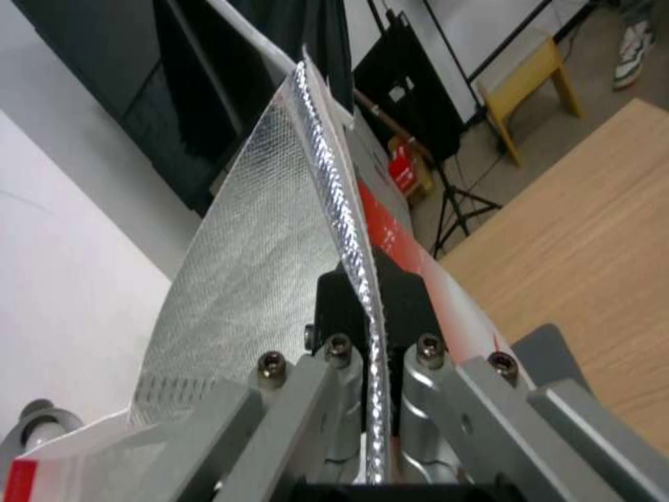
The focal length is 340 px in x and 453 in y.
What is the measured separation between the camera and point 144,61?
70.9cm

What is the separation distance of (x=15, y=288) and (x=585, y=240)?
1.206 meters

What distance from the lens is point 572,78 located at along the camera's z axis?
197.0 cm

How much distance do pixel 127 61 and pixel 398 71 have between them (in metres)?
2.012

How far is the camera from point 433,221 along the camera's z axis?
219.1 cm

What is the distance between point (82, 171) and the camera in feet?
2.405

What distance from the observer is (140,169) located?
84.9 cm

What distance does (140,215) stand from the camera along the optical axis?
79.1 centimetres

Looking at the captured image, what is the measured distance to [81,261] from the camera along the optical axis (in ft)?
2.556

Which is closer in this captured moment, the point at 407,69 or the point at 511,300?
the point at 511,300

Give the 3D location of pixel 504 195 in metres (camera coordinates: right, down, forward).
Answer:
(0.930, -0.236, 1.850)

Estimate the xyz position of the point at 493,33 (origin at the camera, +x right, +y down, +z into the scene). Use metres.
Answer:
(1.125, -1.171, 2.374)

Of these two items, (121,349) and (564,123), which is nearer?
(121,349)

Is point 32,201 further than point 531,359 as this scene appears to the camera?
Yes

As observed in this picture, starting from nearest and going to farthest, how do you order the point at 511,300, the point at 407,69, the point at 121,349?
the point at 511,300 → the point at 121,349 → the point at 407,69

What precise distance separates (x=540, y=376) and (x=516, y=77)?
5.403 feet

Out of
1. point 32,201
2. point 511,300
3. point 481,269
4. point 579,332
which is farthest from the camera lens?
point 32,201

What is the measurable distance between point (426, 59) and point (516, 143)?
2.519ft

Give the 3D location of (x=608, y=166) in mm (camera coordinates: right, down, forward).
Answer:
(408, -96, 498)

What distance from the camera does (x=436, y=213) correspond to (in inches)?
87.20

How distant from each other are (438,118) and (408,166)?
411 millimetres

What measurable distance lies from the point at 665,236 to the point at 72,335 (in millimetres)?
1184

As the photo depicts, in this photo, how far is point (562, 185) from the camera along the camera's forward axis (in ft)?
1.803
